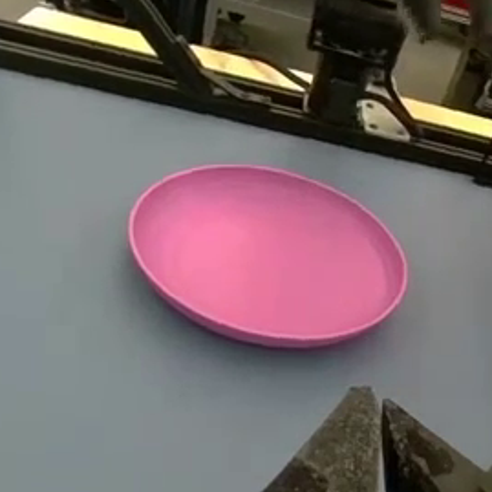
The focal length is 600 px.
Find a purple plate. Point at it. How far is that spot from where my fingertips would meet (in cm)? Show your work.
Where the fingertips would meet: pixel (369, 410), depth ≈ 10.9 cm
Purple plate: pixel (267, 253), depth ≈ 43.3 cm
Ahead = object depth − fingertip depth = 43.3 − 10.9 = 32.4 cm
Right of the fingertips ≈ -4.2 cm
Down from the fingertips ≈ -5.9 cm
Total distance = √(ahead² + right² + down²) = √(32.4² + (-4.2)² + (-5.9)²) = 33.2 cm
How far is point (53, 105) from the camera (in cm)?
52.7
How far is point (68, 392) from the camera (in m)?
0.306
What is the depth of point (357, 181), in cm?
55.6
